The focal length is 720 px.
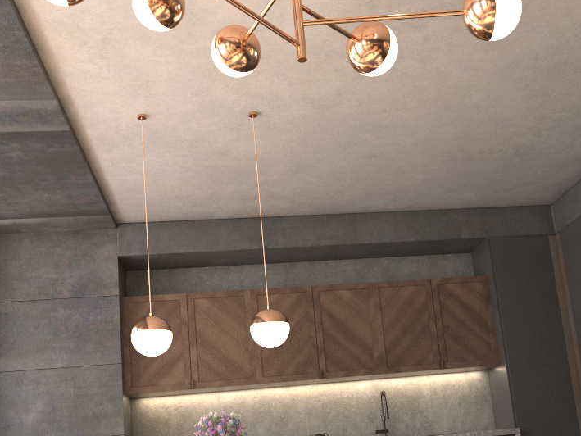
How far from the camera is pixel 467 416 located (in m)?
6.67

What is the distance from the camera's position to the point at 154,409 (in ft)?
21.3

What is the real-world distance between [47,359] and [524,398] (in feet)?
13.7

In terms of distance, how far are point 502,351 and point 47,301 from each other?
13.3ft

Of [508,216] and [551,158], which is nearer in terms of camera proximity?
[551,158]

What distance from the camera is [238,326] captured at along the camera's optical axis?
6.46m

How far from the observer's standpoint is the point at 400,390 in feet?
22.0

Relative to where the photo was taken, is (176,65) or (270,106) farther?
(270,106)

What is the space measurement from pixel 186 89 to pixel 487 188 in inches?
121

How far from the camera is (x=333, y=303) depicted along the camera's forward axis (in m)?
6.60

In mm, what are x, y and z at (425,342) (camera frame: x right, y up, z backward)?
(1247, -1139, -6544)

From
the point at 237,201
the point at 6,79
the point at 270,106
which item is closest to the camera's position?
the point at 6,79

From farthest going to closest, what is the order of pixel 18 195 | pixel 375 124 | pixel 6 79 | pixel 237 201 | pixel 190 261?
1. pixel 190 261
2. pixel 237 201
3. pixel 18 195
4. pixel 375 124
5. pixel 6 79

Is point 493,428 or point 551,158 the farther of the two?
point 493,428

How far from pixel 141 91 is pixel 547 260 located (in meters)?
4.16

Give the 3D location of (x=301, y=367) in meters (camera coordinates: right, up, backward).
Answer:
(0.10, -1.33, -6.38)

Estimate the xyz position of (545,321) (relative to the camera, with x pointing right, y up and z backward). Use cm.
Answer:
(237, -95, -653)

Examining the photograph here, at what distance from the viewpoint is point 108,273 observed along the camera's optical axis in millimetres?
6396

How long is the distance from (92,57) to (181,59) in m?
0.47

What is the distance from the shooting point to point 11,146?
16.2ft

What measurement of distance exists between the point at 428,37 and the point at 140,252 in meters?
3.38

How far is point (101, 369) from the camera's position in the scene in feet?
20.0

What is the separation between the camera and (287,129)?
511 centimetres
